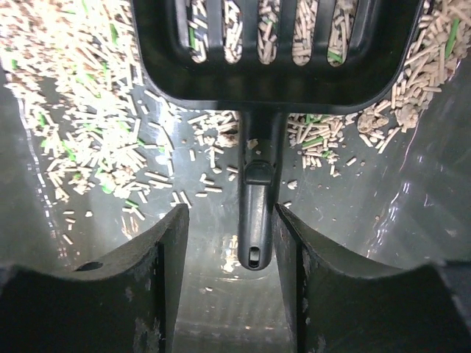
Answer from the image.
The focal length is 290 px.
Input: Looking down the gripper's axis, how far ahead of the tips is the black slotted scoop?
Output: 1 inch
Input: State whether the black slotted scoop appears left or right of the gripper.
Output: Right
